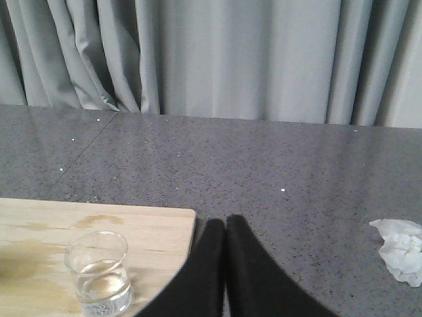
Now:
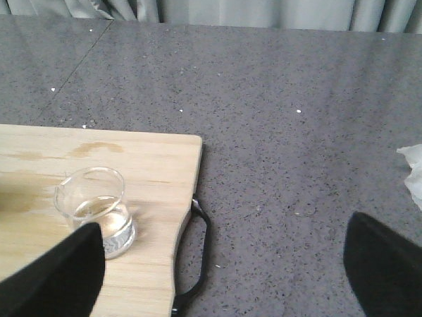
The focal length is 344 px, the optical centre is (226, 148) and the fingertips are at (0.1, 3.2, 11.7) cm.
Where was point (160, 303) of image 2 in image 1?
out of view
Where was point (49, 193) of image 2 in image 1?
[53, 260]
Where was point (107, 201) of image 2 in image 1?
[109, 264]
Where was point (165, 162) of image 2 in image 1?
[161, 232]
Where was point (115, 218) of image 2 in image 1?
[114, 282]
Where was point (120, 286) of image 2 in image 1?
out of view
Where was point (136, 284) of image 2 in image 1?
out of view
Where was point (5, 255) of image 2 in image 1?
out of view
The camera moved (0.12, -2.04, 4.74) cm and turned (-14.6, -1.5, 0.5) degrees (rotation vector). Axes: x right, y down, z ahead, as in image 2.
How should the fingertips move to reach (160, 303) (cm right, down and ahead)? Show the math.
In image 1: out of view, so can't triangulate
Depth by eye ≈ 25.2 cm
Right of the camera ≈ -4.8 cm
Down from the camera ≈ 11.2 cm
Offset = (right, down, depth) − fingertips = (-4.8, 11.2, 25.2) − (0.1, 3.2, 11.7) = (-4.9, 8.0, 13.5) cm
If I closed now, would that point be between the fingertips? no
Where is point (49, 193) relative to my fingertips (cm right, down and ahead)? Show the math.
In image 1: (53, 260)
Lens distortion: small
Without the rotation = (53, 260) rotated by (14.6, 1.5, -0.5) degrees = (73, 169)
Parallax in x = 73 − 49 = 24 px
Pixels from centre = 73 − 226 = -153 px
Depth = (focal length × move right − pixels from centre × move ahead) ÷ parallax = (344 × 0.12 − (-153) × 4.74) ÷ 24 = (41.28 − (-725.22)) ÷ 24 = 766.5 ÷ 24 = 31.9 cm
Right of the camera ≈ -16.2 cm
Down from the camera ≈ 4.1 cm
Offset = (right, down, depth) − fingertips = (-16.2, 4.1, 31.9) − (0.1, 3.2, 11.7) = (-16.3, 0.9, 20.2) cm
If I closed now, would that point be between the fingertips? no
